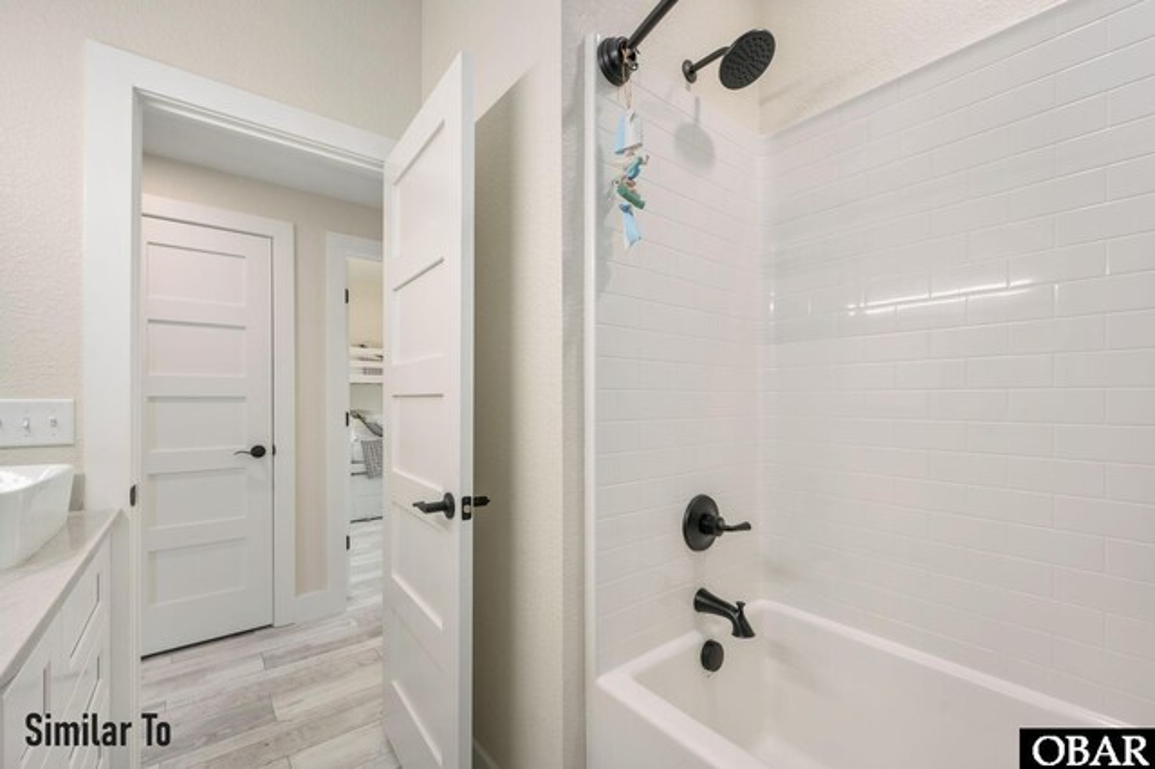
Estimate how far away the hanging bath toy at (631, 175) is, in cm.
105.7
